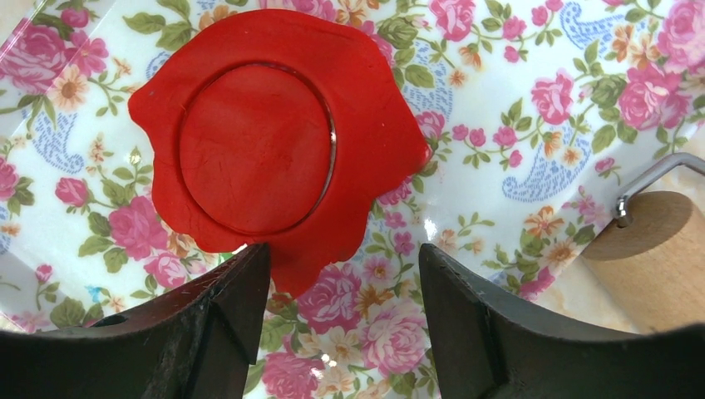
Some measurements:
### In the image, should the floral tray located at x=589, y=71 move up or down to reach the wooden roller located at x=644, y=261?
down

### Which way in the frame, right or left, does the wooden roller located at x=644, y=261 need to be nudged to align with the gripper?
left

### Which lateral side of the floral tray located at x=589, y=71, as seen in the photo, are the fingertips on?
left

